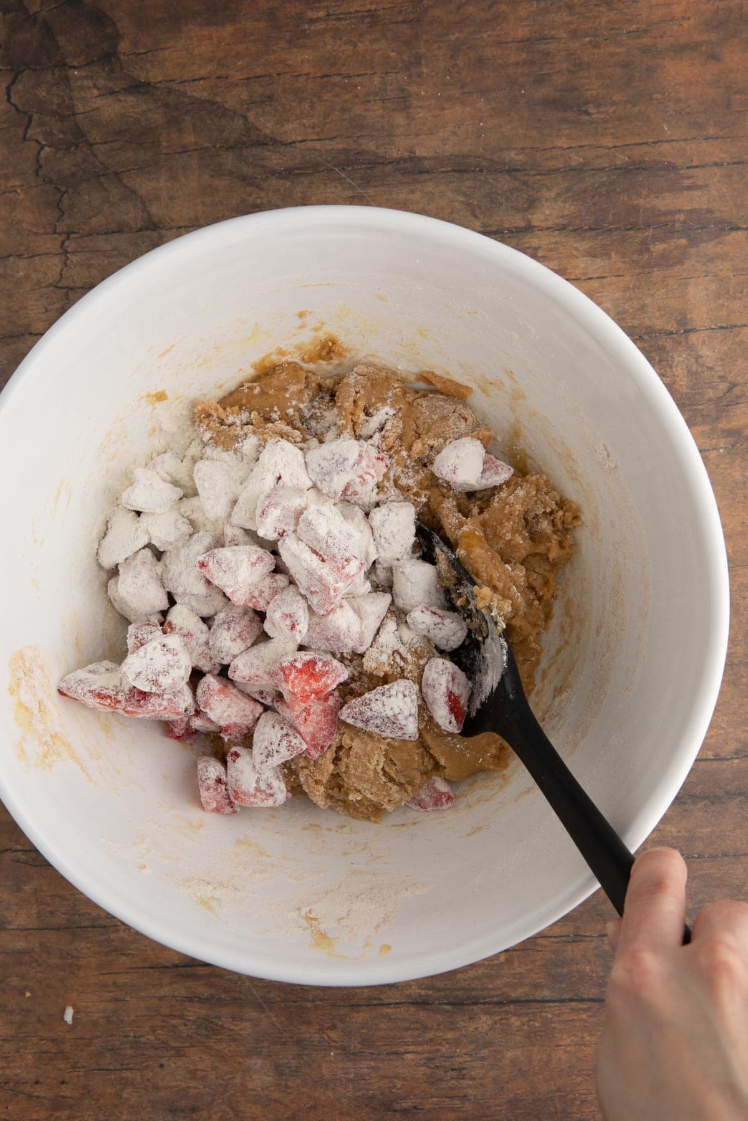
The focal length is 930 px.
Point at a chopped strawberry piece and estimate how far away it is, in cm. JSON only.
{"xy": [123, 694], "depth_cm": 35.0}
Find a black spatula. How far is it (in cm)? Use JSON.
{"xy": [524, 725], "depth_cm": 33.1}
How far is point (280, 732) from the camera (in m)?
0.354
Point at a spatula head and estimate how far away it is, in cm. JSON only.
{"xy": [479, 622], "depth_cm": 36.2}
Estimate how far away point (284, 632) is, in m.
0.359
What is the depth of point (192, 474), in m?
0.387
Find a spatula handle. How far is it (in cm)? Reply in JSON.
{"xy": [566, 793], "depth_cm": 30.6}
